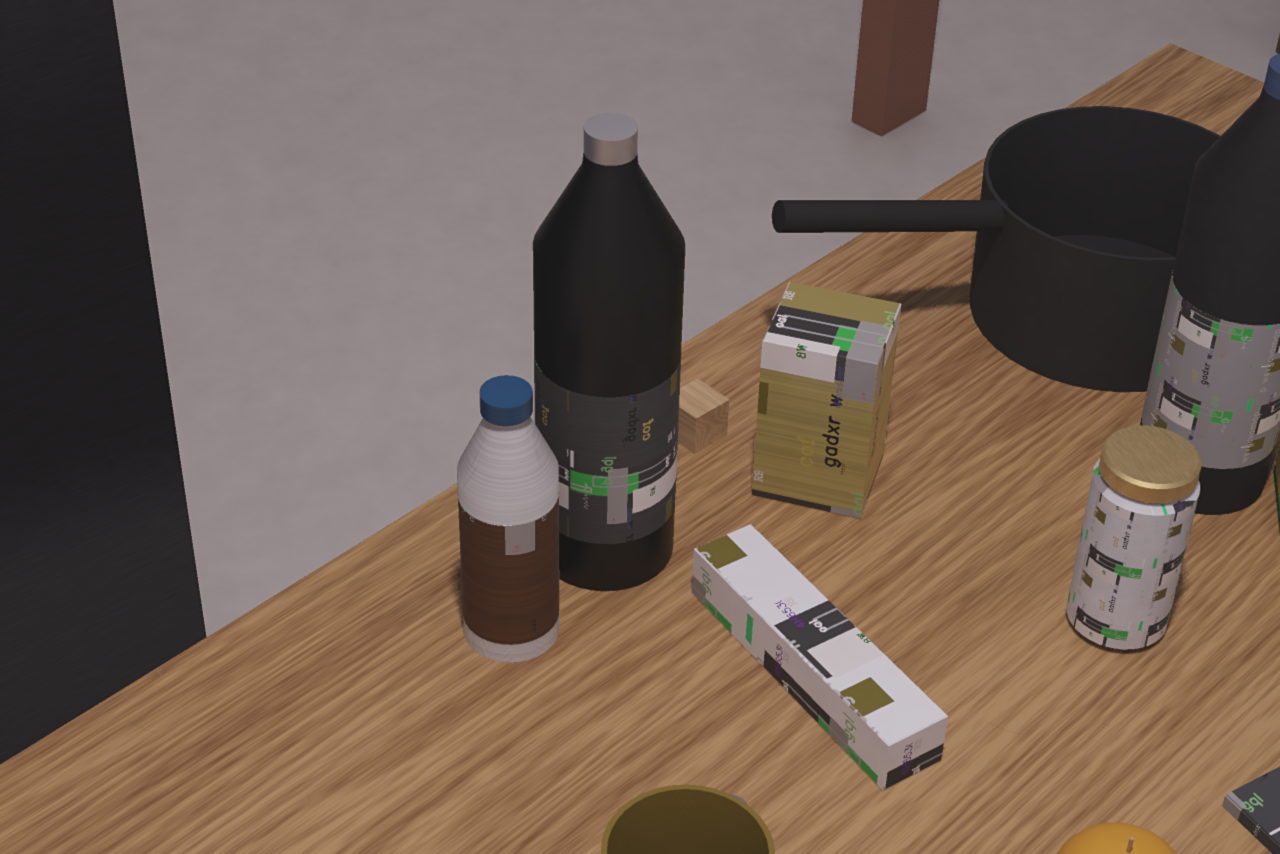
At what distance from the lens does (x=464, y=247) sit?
2998mm

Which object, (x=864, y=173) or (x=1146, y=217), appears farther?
(x=864, y=173)

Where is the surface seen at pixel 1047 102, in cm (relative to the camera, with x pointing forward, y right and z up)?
(333.3, 62.4, 49.7)

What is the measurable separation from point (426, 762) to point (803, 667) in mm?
225

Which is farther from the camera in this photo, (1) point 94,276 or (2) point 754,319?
(1) point 94,276

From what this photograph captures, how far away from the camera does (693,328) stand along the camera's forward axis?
9.394ft

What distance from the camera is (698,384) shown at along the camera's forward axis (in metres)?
1.479

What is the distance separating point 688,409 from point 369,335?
1436 mm

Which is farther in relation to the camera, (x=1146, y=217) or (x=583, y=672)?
(x=1146, y=217)

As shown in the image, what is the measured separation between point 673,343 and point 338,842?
0.341m

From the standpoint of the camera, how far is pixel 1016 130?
5.214 ft

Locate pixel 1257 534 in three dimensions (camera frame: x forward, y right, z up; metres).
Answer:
(1.418, 0.402, -0.070)

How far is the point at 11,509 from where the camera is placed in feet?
6.686

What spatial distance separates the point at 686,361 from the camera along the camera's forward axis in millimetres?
1550

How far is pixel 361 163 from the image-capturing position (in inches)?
124.34

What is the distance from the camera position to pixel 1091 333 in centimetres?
150.4

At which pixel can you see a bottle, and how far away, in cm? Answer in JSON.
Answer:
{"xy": [610, 361], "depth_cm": 125.0}

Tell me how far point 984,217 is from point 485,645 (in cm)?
47.0
